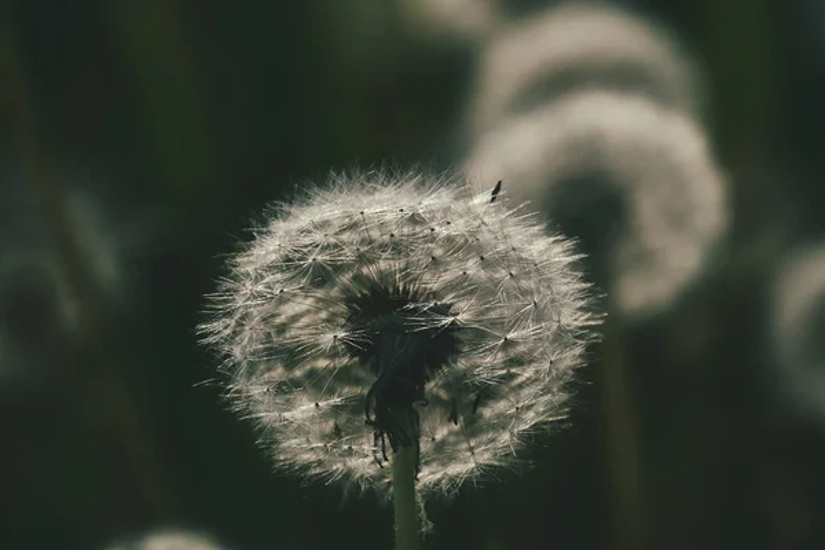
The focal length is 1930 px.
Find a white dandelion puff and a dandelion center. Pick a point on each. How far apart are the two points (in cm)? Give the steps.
White dandelion puff: pixel (399, 329), depth ≈ 22.4 cm
Dandelion center: pixel (398, 355), depth ≈ 22.3 cm
Gap across the image ≈ 0.3 cm
Depth gap = 22.4 - 22.3 = 0.1 cm
Straight-line distance = √(gap across the image² + depth gap²) = √(0.3² + 0.1²) = 0.3 cm
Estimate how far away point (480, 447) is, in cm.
24.1
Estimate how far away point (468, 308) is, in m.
0.233
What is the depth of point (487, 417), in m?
0.242
